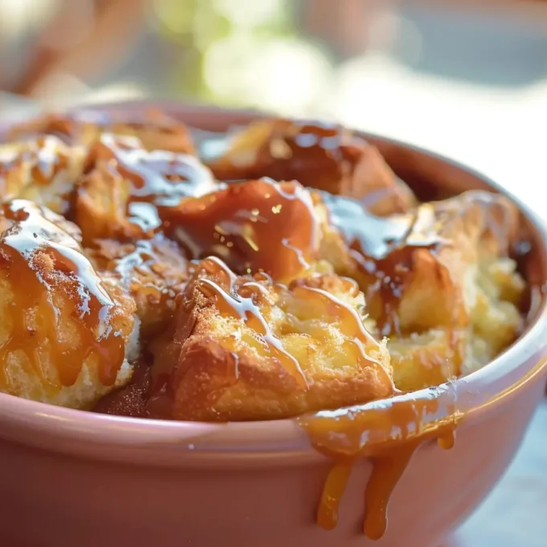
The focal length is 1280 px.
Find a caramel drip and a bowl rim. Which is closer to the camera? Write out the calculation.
Caramel drip: pixel (46, 279), depth ≈ 24.1 cm
Bowl rim: pixel (127, 428), depth ≈ 21.7 cm
Comparison: 21.7 < 24.1
Answer: bowl rim
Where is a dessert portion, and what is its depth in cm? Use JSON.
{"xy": [193, 271], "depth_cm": 25.8}
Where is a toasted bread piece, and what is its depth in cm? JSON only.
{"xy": [28, 315], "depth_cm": 24.0}
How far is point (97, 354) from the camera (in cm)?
23.7
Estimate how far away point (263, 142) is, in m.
0.319
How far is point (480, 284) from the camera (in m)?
0.281
